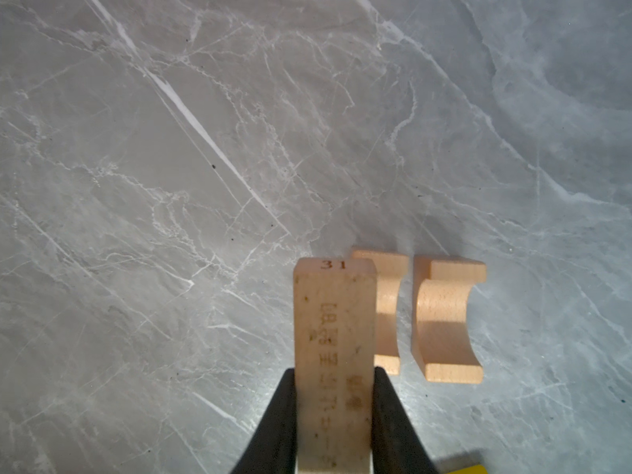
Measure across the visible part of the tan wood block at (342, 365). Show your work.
True size ≈ 2.4 cm
Edge pixels: (295, 365), (373, 366)
Size in pixels = √((373 - 295)² + (366 - 365)²) = 78 px
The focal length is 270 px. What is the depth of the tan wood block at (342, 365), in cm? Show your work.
Distance = focal length × true size / size in pixels = 270 × 2.4 / 78 = 8.3 cm
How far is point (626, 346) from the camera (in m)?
0.164
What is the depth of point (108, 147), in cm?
17.4
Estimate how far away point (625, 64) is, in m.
0.164
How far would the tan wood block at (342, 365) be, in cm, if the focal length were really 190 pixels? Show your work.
Distance = focal length × true size / size in pixels = 190 × 2.4 / 78 = 5.8 cm
